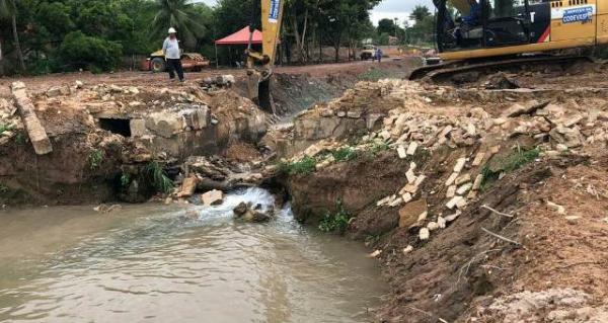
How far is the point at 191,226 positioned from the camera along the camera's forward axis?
406 inches

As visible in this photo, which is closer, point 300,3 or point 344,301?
point 344,301

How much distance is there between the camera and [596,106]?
28.6 feet

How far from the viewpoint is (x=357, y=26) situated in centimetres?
4350

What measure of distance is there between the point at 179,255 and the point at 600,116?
6.16 metres

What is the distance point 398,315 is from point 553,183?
2.05 meters

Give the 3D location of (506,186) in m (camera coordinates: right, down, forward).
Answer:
(2.27, 0.28, 6.55)

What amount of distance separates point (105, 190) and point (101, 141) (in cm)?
106

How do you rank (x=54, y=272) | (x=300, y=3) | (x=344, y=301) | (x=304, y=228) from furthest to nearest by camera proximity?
(x=300, y=3)
(x=304, y=228)
(x=54, y=272)
(x=344, y=301)

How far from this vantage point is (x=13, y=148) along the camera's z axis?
11.8m

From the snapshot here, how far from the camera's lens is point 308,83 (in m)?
28.8

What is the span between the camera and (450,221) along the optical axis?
7.36 metres

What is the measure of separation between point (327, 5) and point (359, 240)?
33.1 m

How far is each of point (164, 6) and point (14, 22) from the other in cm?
1559

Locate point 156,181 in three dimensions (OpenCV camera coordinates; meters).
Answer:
(-3.18, 0.44, 12.56)

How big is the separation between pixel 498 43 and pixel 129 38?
1171 inches

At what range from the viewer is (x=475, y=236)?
618cm

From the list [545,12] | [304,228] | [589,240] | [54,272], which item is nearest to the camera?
[589,240]

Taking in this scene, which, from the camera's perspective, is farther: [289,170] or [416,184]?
[289,170]

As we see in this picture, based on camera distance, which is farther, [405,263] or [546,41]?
[546,41]

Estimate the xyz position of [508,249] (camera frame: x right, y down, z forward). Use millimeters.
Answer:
(1755, 758, 5008)

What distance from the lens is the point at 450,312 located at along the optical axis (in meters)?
4.99

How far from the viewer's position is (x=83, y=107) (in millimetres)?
12875
